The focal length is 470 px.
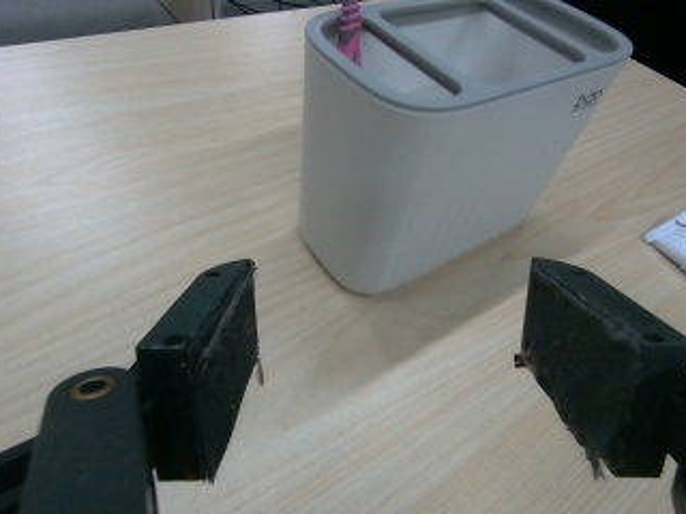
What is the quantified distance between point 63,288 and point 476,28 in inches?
9.54

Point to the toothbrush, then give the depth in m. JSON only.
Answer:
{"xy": [348, 24], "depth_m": 0.189}

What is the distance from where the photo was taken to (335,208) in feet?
0.705

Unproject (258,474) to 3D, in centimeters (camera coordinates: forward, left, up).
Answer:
(17.7, 3.2, -8.3)

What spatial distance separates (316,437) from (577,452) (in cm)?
11.5

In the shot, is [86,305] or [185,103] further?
[185,103]

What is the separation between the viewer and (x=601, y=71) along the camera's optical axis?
0.656 ft

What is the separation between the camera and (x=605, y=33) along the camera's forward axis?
22.3 centimetres

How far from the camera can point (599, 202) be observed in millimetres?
323

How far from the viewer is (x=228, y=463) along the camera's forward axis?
178 mm

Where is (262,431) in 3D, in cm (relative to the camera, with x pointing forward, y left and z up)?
(18.8, 3.2, -7.0)

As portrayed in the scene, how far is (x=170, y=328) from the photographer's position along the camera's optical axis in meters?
0.073

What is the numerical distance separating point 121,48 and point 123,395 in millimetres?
387

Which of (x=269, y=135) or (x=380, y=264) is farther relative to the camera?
(x=269, y=135)

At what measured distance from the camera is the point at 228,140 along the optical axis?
313 millimetres

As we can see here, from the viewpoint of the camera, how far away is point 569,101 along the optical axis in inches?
8.01

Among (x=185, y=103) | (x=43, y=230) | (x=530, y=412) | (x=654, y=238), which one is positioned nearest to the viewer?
(x=530, y=412)

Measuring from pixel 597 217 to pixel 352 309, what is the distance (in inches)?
7.60
